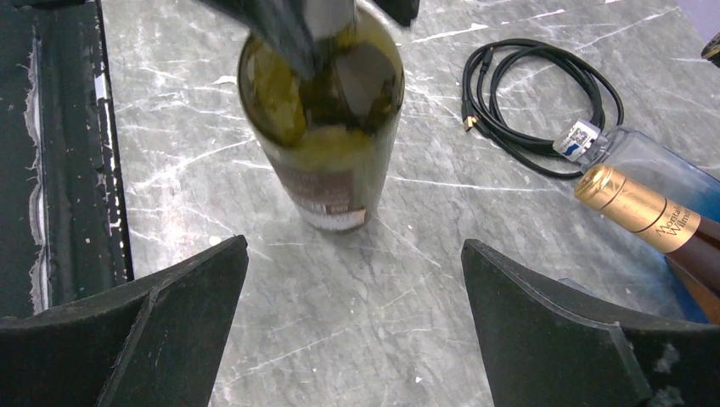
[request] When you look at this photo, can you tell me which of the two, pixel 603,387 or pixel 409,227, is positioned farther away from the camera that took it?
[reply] pixel 409,227
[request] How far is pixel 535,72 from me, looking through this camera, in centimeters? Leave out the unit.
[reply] 43.1
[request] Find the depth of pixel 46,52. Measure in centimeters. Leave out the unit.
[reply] 38.6
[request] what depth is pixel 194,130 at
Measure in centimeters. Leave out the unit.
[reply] 37.3
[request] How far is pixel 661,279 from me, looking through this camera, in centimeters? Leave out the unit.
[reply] 35.8
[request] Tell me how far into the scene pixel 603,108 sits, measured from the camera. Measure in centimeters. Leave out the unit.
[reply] 41.0
